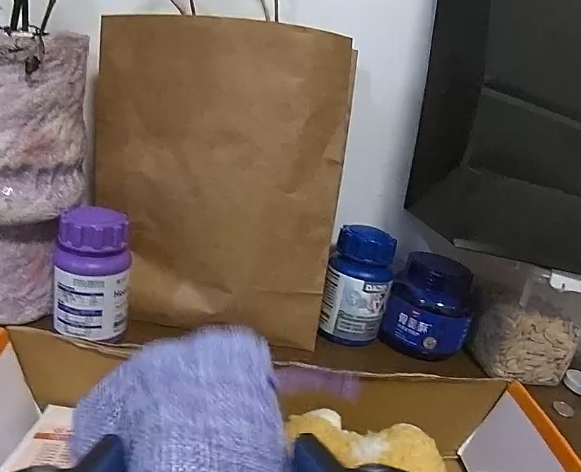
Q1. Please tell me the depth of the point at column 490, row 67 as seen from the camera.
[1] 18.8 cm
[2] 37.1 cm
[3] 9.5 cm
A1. 2

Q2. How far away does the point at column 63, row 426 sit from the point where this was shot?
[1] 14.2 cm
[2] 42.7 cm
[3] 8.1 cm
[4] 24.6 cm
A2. 4

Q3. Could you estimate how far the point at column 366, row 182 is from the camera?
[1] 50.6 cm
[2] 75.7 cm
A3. 1

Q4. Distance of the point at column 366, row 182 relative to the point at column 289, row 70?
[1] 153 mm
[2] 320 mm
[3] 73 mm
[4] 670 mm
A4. 1

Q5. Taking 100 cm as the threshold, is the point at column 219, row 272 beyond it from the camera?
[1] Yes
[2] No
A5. 2

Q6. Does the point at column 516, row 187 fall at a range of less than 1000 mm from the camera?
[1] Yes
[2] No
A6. 1

